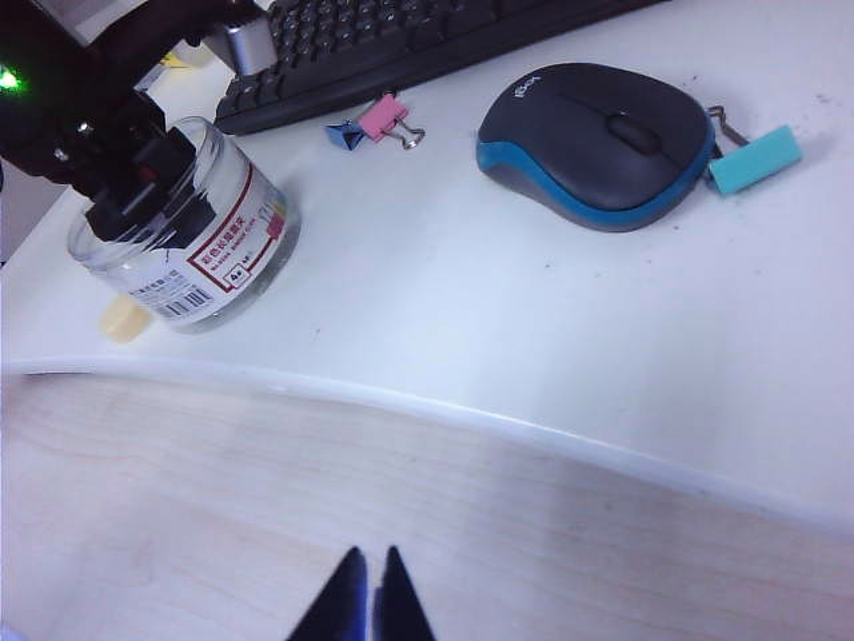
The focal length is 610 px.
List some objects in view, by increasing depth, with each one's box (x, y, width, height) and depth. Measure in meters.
- teal binder clip: [707, 105, 95, 90]; 0.193 m
- black computer mouse: [476, 63, 239, 168]; 0.209 m
- pink binder clip: [358, 93, 68, 57]; 0.353 m
- blue binder clip: [324, 120, 42, 31]; 0.362 m
- yellow object: [99, 295, 52, 48]; 0.366 m
- black keyboard: [216, 0, 445, 134]; 0.398 m

